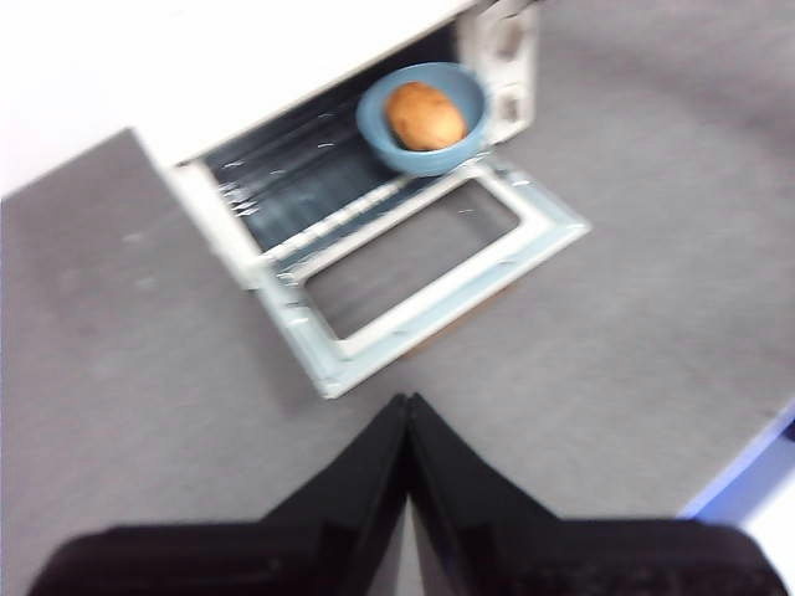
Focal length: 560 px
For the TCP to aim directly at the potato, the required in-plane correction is 0.017 metres right and 0.042 metres up.
